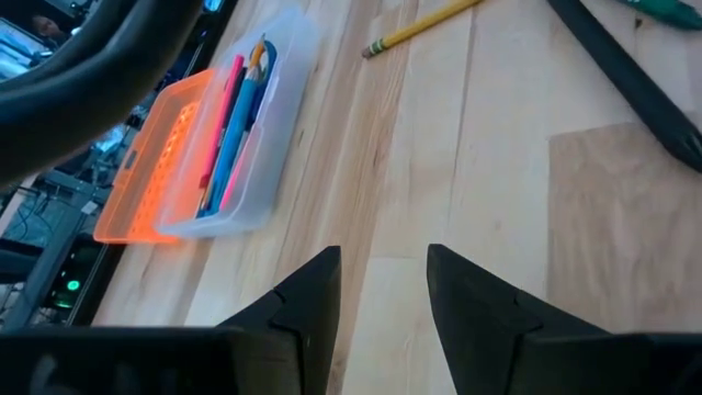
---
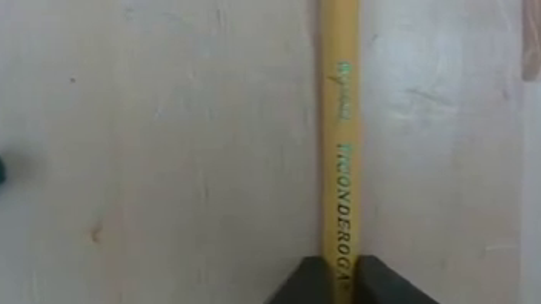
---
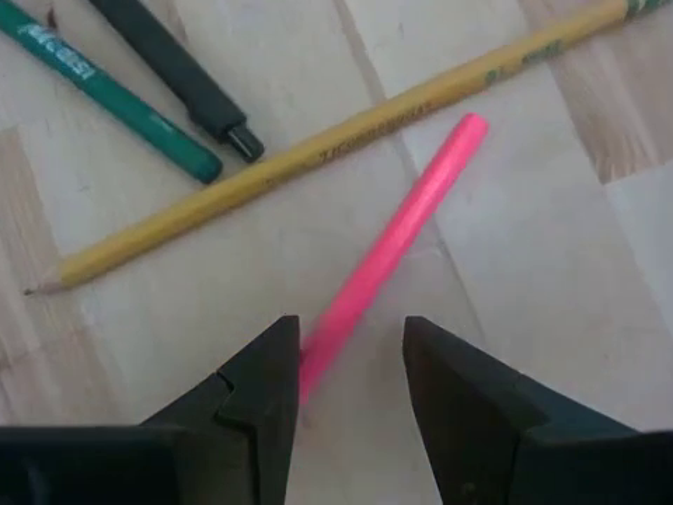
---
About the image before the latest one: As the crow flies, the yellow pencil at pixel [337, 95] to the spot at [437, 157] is 2.3cm.
